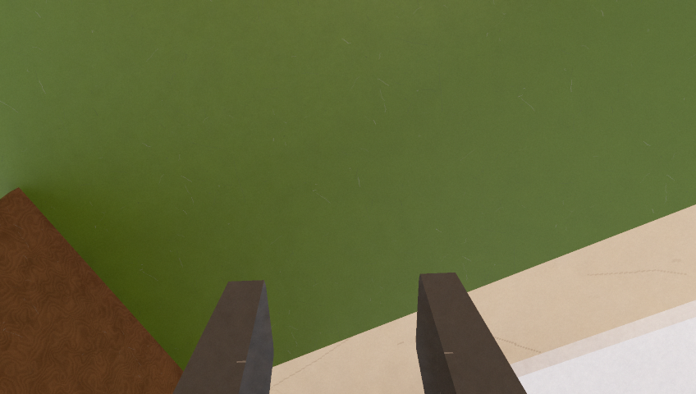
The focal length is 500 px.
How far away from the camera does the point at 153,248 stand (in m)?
0.837

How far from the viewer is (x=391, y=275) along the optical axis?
0.863m

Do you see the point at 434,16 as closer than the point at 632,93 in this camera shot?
Yes

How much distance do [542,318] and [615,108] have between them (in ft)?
2.384

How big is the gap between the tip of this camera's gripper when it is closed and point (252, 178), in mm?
711

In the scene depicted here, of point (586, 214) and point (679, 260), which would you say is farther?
point (586, 214)

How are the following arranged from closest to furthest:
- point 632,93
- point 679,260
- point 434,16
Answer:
point 679,260 < point 434,16 < point 632,93

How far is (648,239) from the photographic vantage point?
11.4 centimetres

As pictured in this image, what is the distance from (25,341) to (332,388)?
0.732 metres

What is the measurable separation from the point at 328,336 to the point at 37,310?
0.471 m

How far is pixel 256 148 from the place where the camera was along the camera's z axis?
755 mm

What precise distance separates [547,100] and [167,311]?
2.383 ft

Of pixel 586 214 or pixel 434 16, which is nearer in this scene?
pixel 434 16

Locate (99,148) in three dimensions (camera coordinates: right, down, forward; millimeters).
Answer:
(-376, -73, 756)

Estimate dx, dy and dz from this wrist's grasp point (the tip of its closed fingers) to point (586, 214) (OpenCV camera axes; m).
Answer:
(0.387, 0.009, 0.724)

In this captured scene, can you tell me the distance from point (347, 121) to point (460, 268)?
32.6 centimetres

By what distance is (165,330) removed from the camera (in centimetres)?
91.8

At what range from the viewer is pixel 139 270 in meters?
0.857

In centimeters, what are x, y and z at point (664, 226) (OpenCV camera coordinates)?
(7.3, 0.7, 11.5)

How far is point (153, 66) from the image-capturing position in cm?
69.9

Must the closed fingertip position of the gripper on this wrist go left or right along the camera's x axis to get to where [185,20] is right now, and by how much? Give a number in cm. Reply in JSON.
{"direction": "left", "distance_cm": 21.8}

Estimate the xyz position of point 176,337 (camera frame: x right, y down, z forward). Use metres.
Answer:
(-0.318, 0.261, 0.926)

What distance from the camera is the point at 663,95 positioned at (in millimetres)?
720

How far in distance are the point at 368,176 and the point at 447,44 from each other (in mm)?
225

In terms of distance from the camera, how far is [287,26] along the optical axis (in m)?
0.676

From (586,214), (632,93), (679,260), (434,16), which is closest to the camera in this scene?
(679,260)
